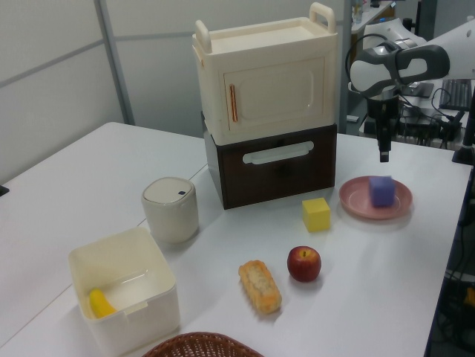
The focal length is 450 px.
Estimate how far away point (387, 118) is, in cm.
111.6
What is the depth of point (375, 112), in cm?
112.0
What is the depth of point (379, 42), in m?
1.018
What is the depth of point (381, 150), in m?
1.127
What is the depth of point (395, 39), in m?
0.987
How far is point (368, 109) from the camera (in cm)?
113.9
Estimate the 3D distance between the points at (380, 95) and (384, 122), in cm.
7.5
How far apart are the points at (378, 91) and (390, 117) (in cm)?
18.3
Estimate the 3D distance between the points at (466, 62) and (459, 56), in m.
0.016
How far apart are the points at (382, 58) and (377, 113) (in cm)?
24.0
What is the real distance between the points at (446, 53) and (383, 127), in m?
0.350
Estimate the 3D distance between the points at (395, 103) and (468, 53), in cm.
35.1
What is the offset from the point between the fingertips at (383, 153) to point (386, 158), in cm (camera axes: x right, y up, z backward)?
-0.9, -1.6, 5.1
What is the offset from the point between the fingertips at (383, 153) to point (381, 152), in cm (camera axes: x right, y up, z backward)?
-2.2, -0.1, 5.1
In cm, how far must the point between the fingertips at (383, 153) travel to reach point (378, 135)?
8.0
